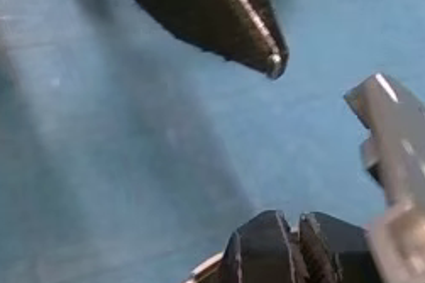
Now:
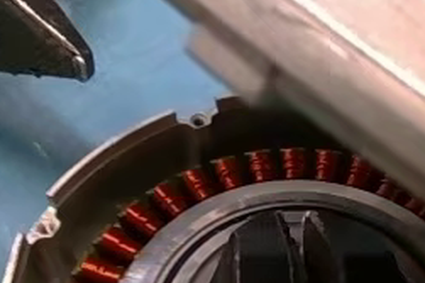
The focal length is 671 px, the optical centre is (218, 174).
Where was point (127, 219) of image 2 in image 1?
hidden
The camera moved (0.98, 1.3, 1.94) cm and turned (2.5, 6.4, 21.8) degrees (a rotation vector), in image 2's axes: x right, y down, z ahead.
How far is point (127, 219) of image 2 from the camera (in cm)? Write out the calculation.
In image 1: hidden, so can't triangulate
Depth ≈ 10.8 cm
